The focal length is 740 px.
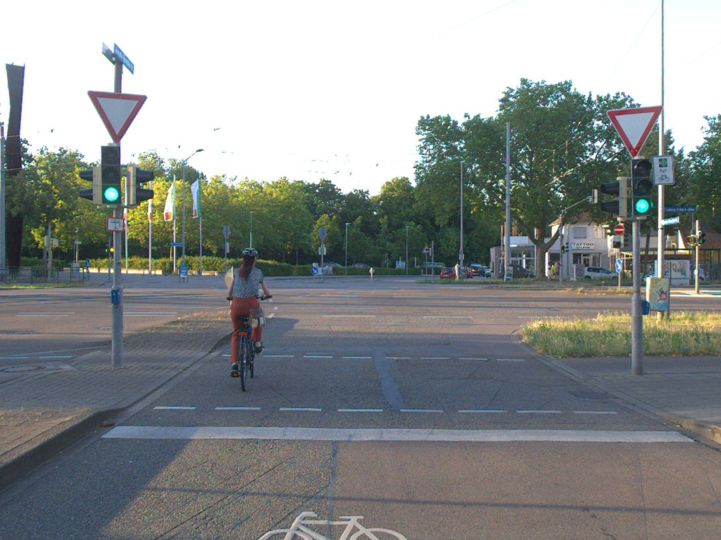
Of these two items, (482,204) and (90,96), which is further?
(482,204)

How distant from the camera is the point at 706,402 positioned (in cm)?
875

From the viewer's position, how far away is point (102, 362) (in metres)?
11.8

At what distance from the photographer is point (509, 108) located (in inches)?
2528

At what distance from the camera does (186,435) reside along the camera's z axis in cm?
703

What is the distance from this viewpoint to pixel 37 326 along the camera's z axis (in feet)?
61.6

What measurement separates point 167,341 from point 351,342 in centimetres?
359

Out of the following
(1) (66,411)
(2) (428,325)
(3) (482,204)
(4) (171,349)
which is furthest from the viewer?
(3) (482,204)

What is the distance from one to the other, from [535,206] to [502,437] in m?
54.1

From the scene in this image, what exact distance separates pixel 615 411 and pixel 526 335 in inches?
319

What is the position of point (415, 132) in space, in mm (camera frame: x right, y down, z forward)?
(4949, -11899, 67069)

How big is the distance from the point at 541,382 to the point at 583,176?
6387 centimetres

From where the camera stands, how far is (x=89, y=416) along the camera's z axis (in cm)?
718

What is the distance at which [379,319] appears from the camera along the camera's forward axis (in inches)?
835

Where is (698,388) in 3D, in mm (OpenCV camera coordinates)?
(4439, 1483, 9681)

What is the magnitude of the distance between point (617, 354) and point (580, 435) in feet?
22.5

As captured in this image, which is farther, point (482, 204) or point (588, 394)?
point (482, 204)

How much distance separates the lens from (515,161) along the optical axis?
6218cm

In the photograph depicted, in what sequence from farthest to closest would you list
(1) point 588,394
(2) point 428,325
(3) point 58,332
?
(2) point 428,325
(3) point 58,332
(1) point 588,394

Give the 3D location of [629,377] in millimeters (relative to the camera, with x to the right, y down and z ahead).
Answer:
(3949, 1501, 10811)

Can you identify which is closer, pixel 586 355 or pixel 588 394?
pixel 588 394

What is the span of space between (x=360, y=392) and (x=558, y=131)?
5587cm

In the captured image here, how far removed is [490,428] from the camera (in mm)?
7480
